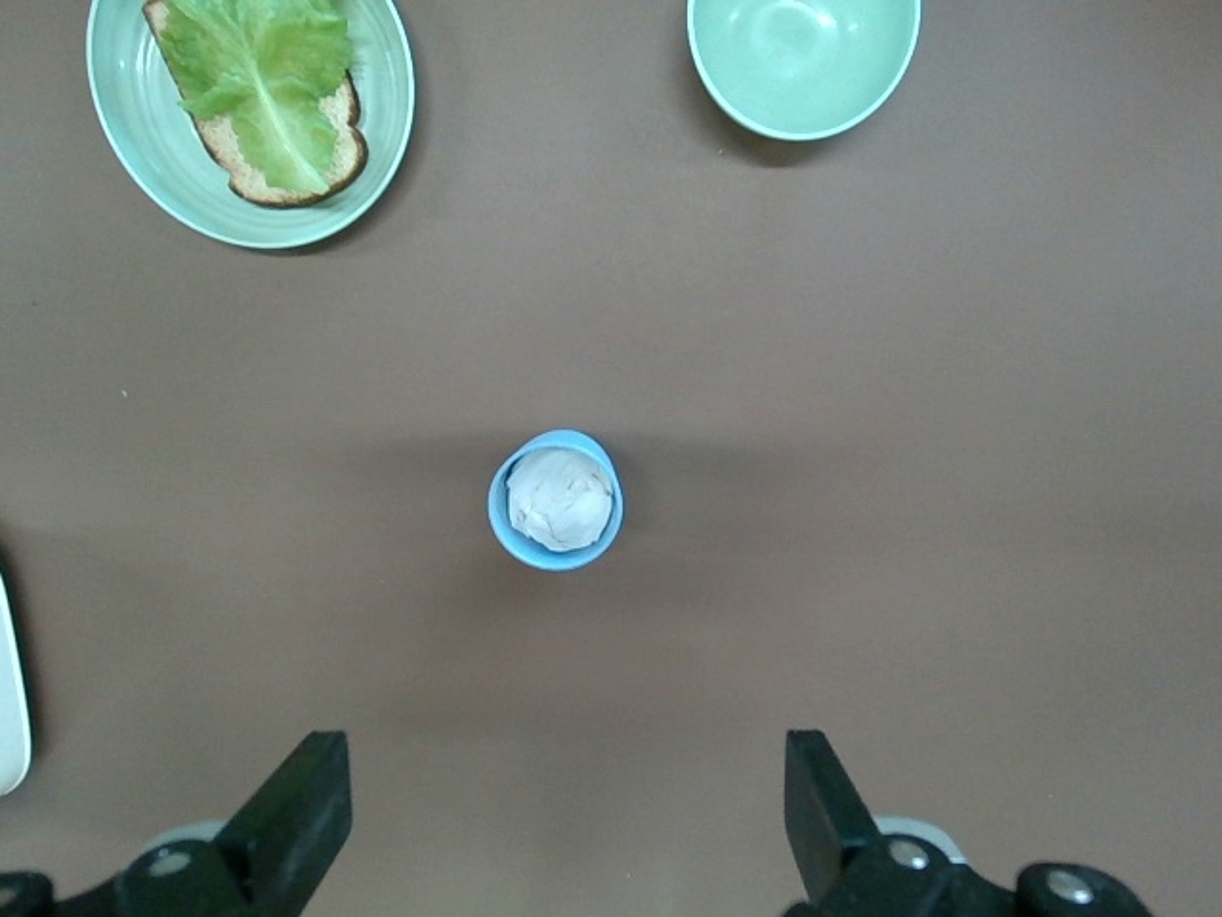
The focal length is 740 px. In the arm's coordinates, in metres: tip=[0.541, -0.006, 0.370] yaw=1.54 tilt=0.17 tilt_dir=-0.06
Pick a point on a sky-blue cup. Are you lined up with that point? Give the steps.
Sky-blue cup: pixel (520, 545)
Going straight down, the gripper lands at: (604, 420)
Error right in the image ≈ -0.051 m
Error up in the image ≈ -0.059 m
Image right, in the arm's axes = (cos(yaw), sin(yaw)) = (cos(1.54), sin(1.54)) = (0.031, 1.000)
Image up, in the arm's axes = (-sin(yaw), cos(yaw)) = (-1.000, 0.031)
Move = error right × image right + error up × image up = -0.051 × (0.031, 1.000) + (-0.059) × (-1.000, 0.031) = (0.057, -0.053) m
Target = tip + move = (0.541, -0.006) + (0.057, -0.053) = (0.598, -0.059) m
Distance to move = √(0.057² + (-0.053)²) = 0.078 m
Lined up (within 0.02 m)? 0.078 ≥ 0.02, so no
